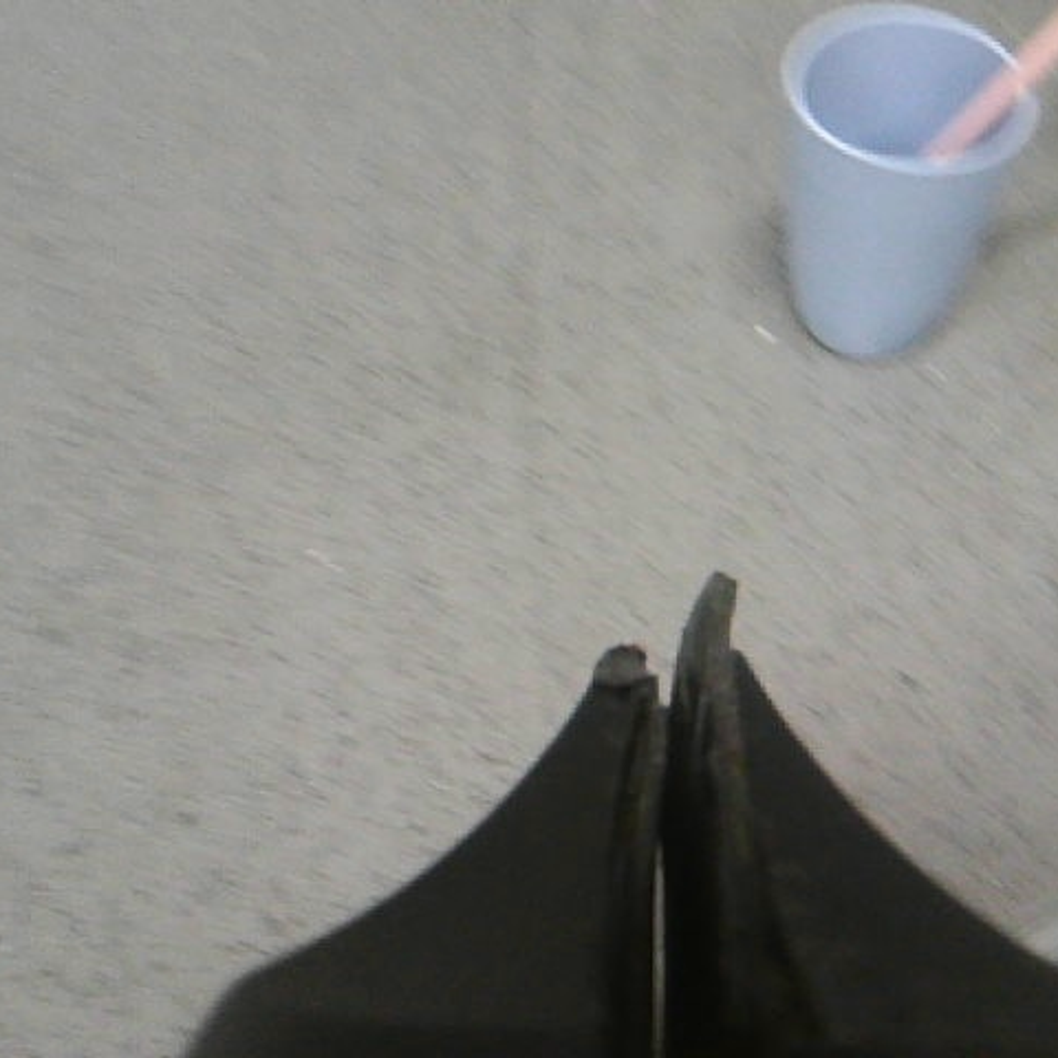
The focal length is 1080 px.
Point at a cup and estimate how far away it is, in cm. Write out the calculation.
Position in the image: (887, 221)
Endpoints: (785, 184), (1000, 177)
Size in pixels = sqrt((1000 - 785)^2 + (184 - 177)^2) = 215 px
Actual size ≈ 7.2 cm
Depth = focal length * actual size / size in pixels = 1080 * 7.2 / 215 = 36.2 cm
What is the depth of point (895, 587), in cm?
37.1
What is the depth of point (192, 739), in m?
0.338
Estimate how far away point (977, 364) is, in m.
0.426
